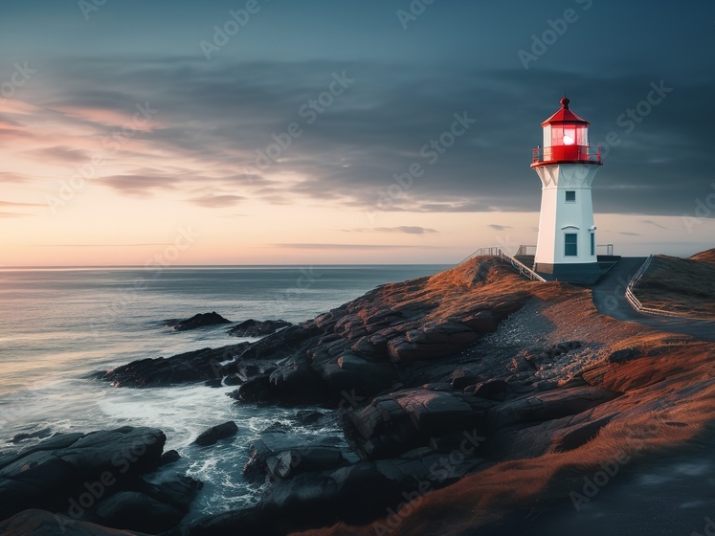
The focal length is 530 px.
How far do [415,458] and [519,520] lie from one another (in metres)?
6.81

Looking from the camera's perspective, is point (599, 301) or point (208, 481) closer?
point (208, 481)

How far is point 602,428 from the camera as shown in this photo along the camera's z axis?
531 inches

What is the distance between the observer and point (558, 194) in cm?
3637

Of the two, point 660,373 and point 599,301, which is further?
point 599,301

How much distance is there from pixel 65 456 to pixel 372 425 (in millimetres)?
10232

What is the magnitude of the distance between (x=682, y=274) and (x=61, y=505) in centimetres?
4168

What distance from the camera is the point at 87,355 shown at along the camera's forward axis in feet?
149

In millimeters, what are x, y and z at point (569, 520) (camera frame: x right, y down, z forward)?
(3737, 4463, 9405)

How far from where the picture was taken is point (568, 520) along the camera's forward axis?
30.9 feet

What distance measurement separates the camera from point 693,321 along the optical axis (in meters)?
24.0

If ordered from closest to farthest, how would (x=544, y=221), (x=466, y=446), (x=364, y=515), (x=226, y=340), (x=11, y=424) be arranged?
(x=364, y=515) < (x=466, y=446) < (x=11, y=424) < (x=544, y=221) < (x=226, y=340)

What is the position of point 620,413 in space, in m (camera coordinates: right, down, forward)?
(7.07, 3.90, 14.32)

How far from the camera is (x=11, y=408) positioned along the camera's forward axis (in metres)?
29.4

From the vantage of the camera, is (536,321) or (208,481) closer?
(208,481)

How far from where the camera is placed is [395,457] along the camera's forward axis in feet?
56.6

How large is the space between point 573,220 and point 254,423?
25202 mm

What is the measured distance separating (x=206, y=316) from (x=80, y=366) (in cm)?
2414

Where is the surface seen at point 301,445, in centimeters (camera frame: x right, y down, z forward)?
(-191, 610, 1817)

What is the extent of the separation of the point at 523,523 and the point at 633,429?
4695 mm

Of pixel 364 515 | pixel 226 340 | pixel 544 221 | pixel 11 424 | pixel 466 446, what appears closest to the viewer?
pixel 364 515

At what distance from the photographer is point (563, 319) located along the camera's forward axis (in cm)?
2729

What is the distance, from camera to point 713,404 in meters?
13.4
